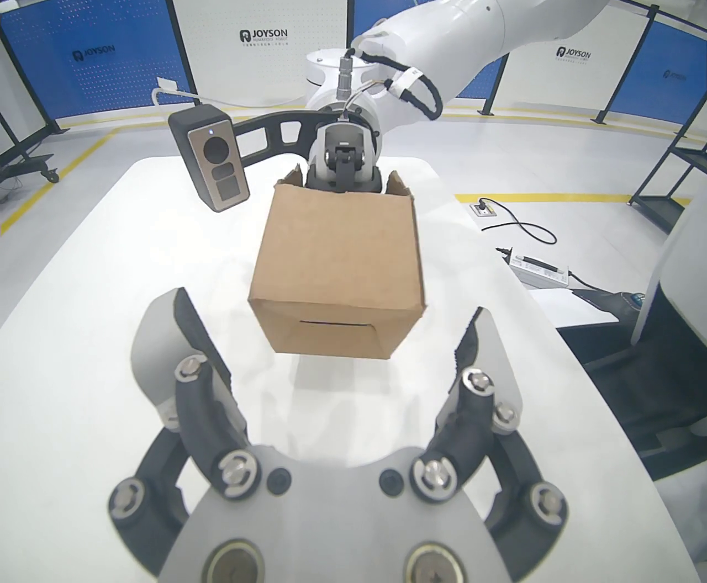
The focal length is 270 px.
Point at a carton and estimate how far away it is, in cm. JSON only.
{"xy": [338, 259], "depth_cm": 12.7}
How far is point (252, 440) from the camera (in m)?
0.199
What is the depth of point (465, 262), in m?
0.349
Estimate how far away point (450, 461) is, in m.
0.063
